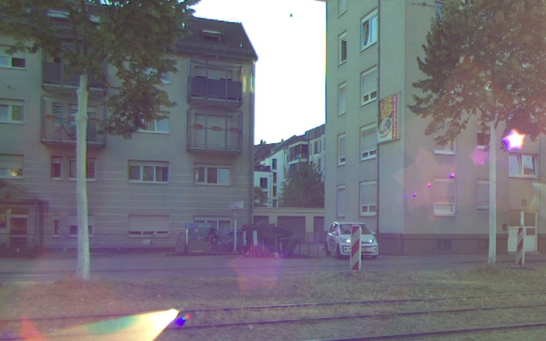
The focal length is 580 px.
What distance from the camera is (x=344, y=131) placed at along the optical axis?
3095cm

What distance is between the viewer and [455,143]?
25.7 meters

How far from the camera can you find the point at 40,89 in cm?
3557

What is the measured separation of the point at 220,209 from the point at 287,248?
11.5 meters

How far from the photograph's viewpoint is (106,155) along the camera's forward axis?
3604 centimetres

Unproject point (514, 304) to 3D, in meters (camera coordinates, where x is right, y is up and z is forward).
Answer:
(4.08, -2.18, 9.15)

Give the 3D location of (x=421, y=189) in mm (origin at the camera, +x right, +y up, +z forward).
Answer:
(6635, -771, 24997)

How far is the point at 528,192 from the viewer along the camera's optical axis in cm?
2682

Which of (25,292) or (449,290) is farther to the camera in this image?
(449,290)

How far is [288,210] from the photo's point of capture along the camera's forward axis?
4679 centimetres

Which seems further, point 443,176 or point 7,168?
point 7,168

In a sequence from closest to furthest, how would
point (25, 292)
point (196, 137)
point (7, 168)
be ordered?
point (25, 292) → point (7, 168) → point (196, 137)

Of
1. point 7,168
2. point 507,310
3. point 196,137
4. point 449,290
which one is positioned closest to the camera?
point 507,310

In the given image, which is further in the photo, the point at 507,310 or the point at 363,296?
the point at 363,296

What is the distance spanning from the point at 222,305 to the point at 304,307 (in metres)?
1.33

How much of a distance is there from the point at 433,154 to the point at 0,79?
79.7ft

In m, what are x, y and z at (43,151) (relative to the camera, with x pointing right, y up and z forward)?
(-12.65, 0.97, 35.32)

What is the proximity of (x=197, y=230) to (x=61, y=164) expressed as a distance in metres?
11.2

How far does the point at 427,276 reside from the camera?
500 inches

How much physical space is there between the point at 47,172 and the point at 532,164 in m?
26.7

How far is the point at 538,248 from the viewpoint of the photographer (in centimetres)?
2681

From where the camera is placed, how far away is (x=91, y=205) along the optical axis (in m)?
35.6

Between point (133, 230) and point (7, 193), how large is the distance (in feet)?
23.0
